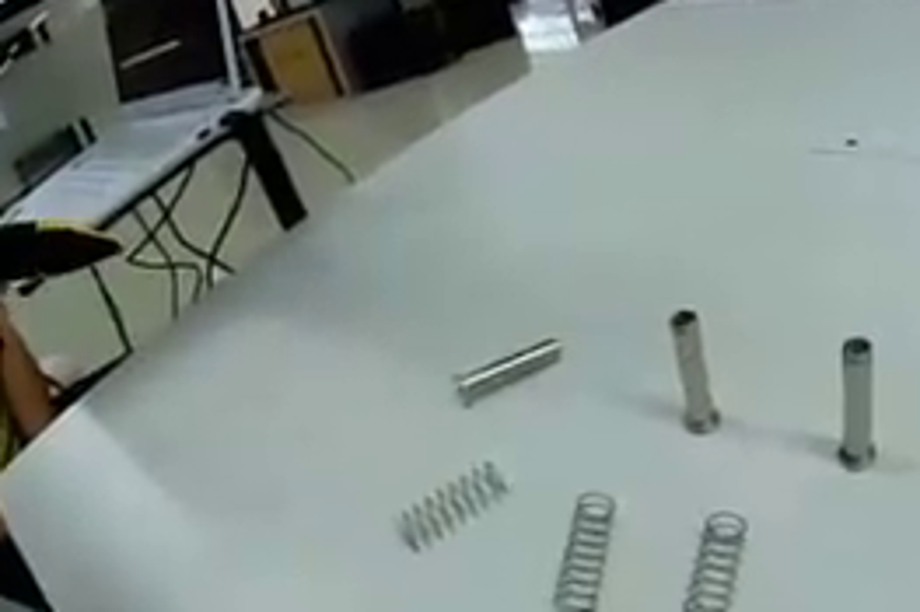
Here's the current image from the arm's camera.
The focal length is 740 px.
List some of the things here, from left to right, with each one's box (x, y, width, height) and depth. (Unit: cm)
- metal spring: [395, 462, 116, 91]; 33.6 cm
- metal cylindrical pin: [455, 339, 108, 67]; 39.3 cm
- metal cylindrical pin: [672, 311, 49, 123]; 32.4 cm
- metal cylindrical pin: [840, 339, 35, 133]; 25.2 cm

